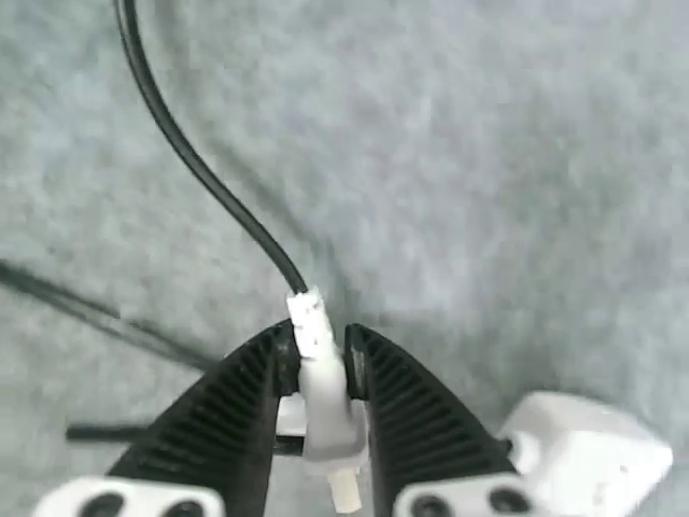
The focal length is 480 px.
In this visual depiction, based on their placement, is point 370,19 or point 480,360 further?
point 480,360

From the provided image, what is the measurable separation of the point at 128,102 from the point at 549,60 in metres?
0.09

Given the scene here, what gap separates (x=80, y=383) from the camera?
13.8cm

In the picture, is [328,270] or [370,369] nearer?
[370,369]

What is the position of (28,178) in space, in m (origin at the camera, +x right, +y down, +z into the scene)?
(-0.075, -0.019, 0.112)

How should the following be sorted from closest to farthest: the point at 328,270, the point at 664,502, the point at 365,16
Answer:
the point at 365,16 < the point at 328,270 < the point at 664,502

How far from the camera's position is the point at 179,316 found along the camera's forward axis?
13.1cm

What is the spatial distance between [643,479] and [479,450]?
8.6cm

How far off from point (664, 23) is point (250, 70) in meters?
0.09

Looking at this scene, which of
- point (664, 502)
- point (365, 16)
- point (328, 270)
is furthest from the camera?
point (664, 502)

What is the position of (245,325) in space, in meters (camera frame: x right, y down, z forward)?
(-0.030, 0.018, 0.134)

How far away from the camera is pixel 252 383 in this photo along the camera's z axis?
10.1cm

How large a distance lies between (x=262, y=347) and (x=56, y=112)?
2.70 inches

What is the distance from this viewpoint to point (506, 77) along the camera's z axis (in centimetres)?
11.1

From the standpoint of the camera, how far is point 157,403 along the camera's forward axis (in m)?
0.14

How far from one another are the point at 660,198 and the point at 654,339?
47 millimetres

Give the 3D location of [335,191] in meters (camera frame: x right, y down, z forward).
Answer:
(-0.005, -0.017, 0.120)

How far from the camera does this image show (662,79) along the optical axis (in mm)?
115

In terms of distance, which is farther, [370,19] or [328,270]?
[328,270]

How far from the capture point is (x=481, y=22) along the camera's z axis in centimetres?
10.6

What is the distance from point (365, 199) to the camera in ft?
0.40

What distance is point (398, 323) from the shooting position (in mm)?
138
